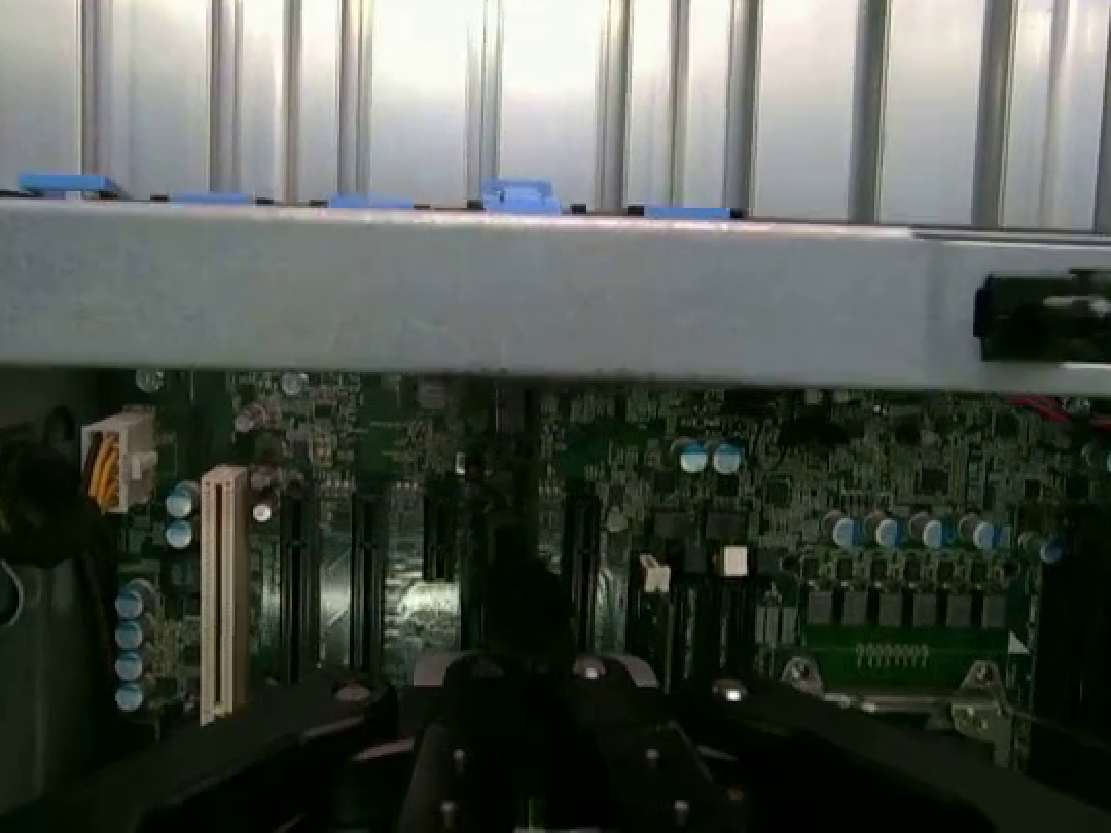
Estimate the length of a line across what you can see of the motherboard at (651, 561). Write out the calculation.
Physical size ≈ 27.2 cm
Edges: (117, 532), (1039, 582)
Apparent size = √((1039 − 117)² + (582 − 532)²) = 923 px
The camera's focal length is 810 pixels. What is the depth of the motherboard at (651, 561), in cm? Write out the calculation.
Depth = focal length × physical size / apparent size = 810 × 27.2 / 923 = 23.9 cm
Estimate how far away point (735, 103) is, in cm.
24.8
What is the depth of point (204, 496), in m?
0.222
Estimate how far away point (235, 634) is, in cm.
22.8
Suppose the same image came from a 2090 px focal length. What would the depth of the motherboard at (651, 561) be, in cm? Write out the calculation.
Depth = focal length × physical size / apparent size = 2090 × 27.2 / 923 = 61.6 cm
